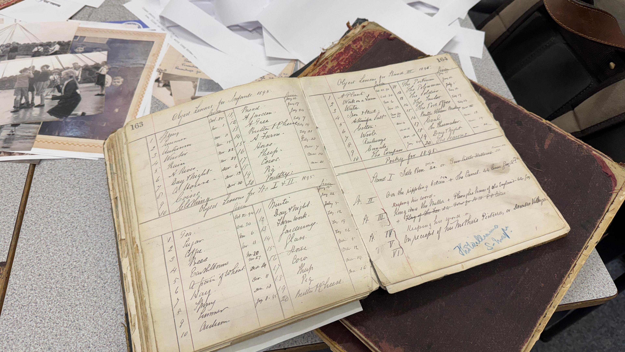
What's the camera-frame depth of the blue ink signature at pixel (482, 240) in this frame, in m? 0.462 m.
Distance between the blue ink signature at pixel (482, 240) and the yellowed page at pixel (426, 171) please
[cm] 10.5 cm.
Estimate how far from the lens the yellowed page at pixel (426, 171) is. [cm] 49.7 cm.
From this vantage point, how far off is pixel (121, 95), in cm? 63.8 cm.
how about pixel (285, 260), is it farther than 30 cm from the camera Yep.
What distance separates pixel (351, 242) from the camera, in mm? 442 mm.
